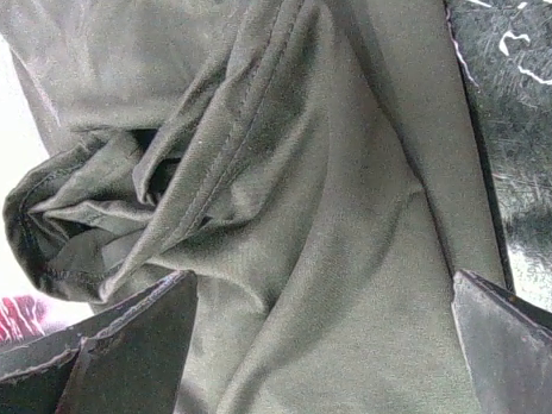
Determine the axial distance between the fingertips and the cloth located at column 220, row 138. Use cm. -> 4.8
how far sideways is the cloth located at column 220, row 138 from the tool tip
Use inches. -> left 1.4
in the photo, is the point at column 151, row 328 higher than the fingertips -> no
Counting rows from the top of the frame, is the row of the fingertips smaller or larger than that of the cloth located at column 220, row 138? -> larger
